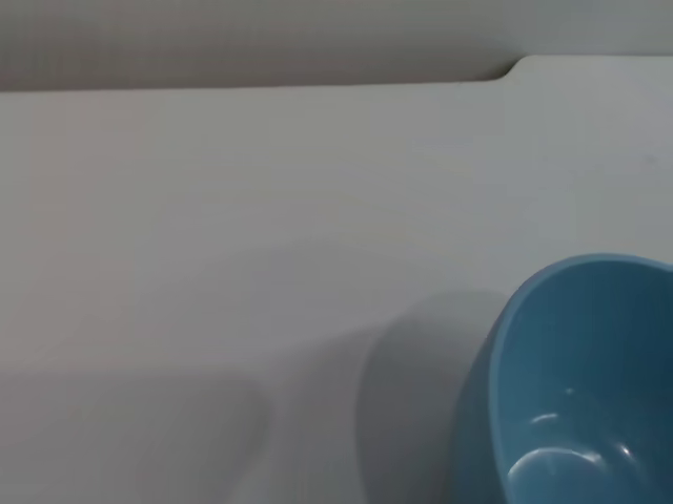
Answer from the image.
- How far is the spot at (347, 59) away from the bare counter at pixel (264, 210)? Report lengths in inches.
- 5.1 in.
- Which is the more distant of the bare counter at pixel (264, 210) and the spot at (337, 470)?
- The bare counter at pixel (264, 210).
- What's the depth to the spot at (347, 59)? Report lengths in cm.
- 36.3 cm.
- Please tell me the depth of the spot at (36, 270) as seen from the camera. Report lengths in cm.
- 22.5 cm.
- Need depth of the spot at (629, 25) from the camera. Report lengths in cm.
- 45.6 cm.
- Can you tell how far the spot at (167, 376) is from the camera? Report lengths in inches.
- 8.6 in.
